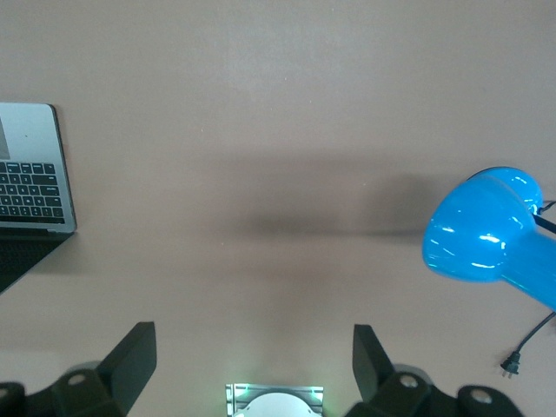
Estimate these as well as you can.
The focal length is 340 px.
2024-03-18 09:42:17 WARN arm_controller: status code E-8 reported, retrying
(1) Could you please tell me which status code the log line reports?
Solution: E-8
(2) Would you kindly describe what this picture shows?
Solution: A pale surface is seen from above with part of an open laptop on the left, a glossy blue lamp on the right, and dark gripper parts with a white rounded piece along the bottom edge.
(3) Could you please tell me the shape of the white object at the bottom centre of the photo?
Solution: Rounded, like a dome
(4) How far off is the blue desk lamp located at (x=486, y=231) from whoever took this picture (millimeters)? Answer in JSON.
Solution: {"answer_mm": 302}
